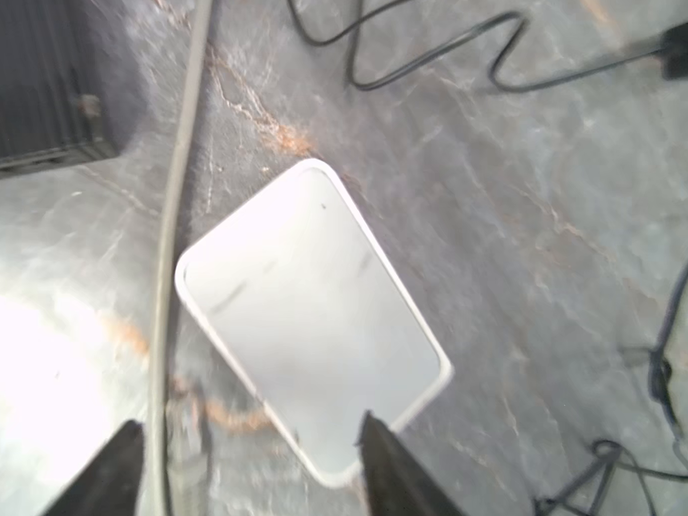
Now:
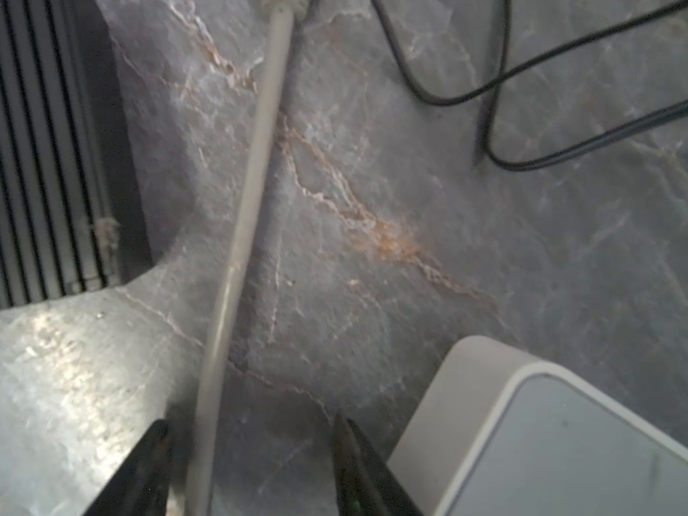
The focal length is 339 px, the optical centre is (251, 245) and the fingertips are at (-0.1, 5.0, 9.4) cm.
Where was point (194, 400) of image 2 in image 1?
[153, 257]
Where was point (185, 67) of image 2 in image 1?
[136, 6]
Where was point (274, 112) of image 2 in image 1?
[204, 42]
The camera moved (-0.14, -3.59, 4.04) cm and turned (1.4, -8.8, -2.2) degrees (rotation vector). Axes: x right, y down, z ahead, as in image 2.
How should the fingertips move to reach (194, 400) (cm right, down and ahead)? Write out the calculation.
In image 1: (153, 257)
Lens distortion: small
Without the rotation = (153, 257) rotated by (-1.4, 8.8, 2.2) degrees = (207, 262)
Disparity in y = 262 − 400 = -138 px
Pixels from centre = 262 − 245 = 17 px
Depth = (focal length × move down − pixels from centre × move ahead) / disparity = (339 × (-3.59) − 17 × 4.04) / (-138) = (-1217.01 − 68.68) / (-138) = -1285.69 / (-138) = 9.3 cm
Right of the camera ≈ -1.6 cm
Down from the camera ≈ 4.0 cm
From the fingertips = (right, down, depth) − fingertips = (-1.6, 4.0, 9.3) − (-0.1, 5.0, 9.4) = (-1.5, -1.0, -0.1) cm
Between the fingers? yes
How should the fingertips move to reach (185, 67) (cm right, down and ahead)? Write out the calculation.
In image 1: (136, 6)
Lens distortion: small, but non-square pixels can throw off triangulation
Depth ≈ 9.5 cm
Right of the camera ≈ -1.9 cm
Down from the camera ≈ -4.7 cm
From the fingertips = (right, down, depth) − fingertips = (-1.9, -4.7, 9.5) − (-0.1, 5.0, 9.4) = (-1.8, -9.7, 0.1) cm
Between the fingers? no
